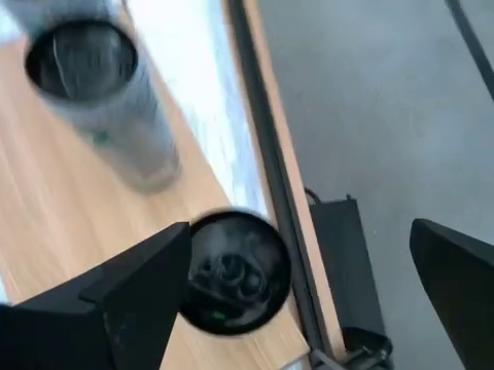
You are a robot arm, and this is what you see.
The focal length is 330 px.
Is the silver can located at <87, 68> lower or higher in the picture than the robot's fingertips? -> higher
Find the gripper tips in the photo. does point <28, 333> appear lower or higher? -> lower
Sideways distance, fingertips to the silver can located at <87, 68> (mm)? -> left: 99 millimetres
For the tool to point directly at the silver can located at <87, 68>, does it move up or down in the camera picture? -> up
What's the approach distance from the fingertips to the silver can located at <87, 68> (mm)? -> 79 millimetres
